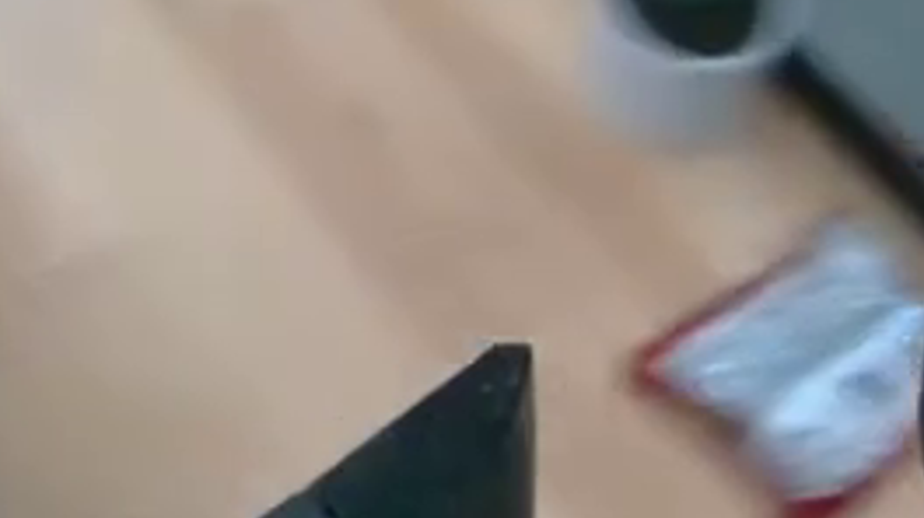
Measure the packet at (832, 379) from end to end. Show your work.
Physical span ≈ 9.8 cm
Edge pixels: (745, 292), (901, 448)
Span in the image = √((901 - 745)² + (448 - 292)²) = 221 px
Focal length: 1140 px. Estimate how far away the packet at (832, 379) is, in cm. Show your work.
Distance = focal length × physical span / span in the image = 1140 × 9.8 / 221 = 50.6 cm
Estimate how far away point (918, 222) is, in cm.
58.8
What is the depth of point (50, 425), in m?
0.469
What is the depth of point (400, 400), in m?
0.500
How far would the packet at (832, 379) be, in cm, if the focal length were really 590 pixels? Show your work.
Distance = focal length × physical span / span in the image = 590 × 9.8 / 221 = 26.2 cm
